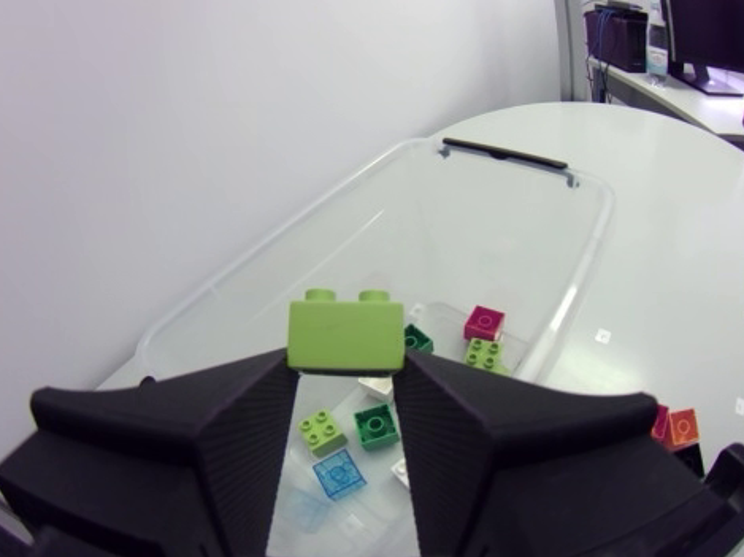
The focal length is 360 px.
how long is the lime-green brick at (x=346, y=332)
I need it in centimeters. ~3.0 cm.
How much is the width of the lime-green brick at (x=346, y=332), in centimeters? ~1.9 cm.
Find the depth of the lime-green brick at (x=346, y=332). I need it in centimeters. ~9.3 cm.
